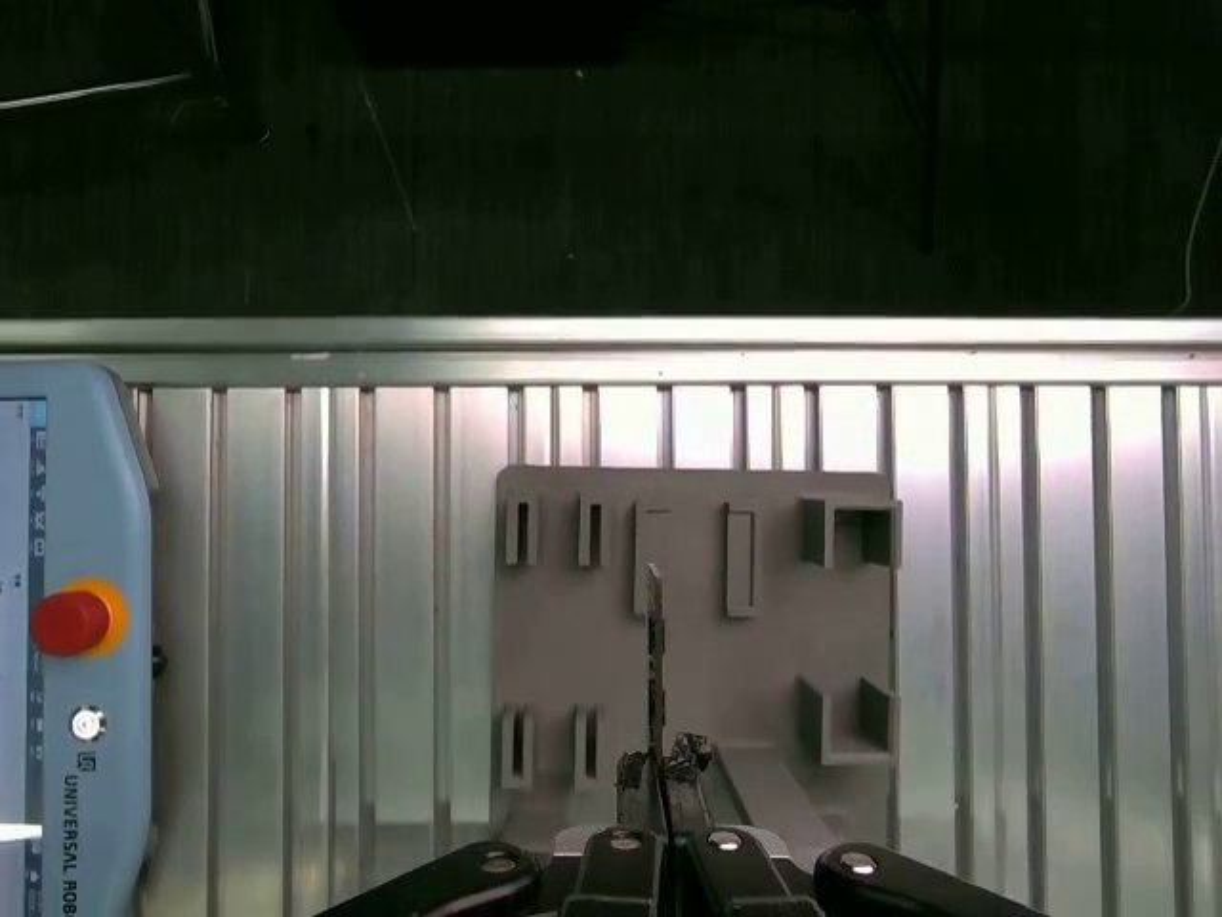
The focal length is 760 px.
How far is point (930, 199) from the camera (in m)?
1.163
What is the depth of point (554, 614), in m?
0.394
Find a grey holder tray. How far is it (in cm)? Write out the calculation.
Position in the image: (778, 562)
Edges: (495, 660), (890, 668)
Span in the image = sqrt((890 - 495)^2 + (668 - 660)^2) = 395 px
Physical span: about 20.7 cm
Depth = focal length * physical span / span in the image = 760 * 20.7 / 395 = 39.8 cm
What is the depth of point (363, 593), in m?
0.399
